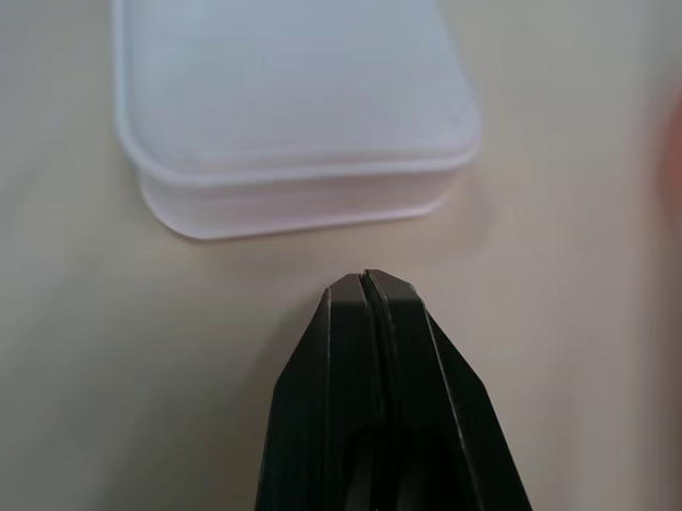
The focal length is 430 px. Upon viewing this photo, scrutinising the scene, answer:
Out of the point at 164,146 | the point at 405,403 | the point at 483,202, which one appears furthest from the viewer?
the point at 483,202

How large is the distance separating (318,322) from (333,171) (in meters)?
0.034

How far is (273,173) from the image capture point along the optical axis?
87 millimetres

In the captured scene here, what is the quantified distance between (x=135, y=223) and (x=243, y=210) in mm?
27

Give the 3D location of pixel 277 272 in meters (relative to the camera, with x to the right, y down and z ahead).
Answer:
(-0.015, 0.004, 0.100)

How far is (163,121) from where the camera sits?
0.085 m

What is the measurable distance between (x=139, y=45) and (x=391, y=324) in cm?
8.0

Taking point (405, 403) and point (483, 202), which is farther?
point (483, 202)

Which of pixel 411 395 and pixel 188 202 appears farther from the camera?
pixel 188 202

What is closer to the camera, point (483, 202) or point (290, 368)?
point (290, 368)

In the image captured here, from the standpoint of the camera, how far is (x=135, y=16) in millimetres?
93

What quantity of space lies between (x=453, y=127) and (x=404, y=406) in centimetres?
6.6

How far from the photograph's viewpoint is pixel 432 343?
6.7 cm

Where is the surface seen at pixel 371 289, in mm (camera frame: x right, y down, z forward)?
(6, 6, 79)

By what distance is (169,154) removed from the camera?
81 mm

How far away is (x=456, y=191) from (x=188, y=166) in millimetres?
74

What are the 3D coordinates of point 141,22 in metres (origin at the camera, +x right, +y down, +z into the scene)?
(-0.044, -0.052, 0.094)

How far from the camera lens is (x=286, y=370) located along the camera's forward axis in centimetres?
6.8

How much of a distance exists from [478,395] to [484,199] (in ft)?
0.244

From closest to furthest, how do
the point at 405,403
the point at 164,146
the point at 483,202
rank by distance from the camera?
the point at 405,403 → the point at 164,146 → the point at 483,202

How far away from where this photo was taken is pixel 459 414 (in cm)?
5.8

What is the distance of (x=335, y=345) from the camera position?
0.065m

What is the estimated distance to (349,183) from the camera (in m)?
0.093
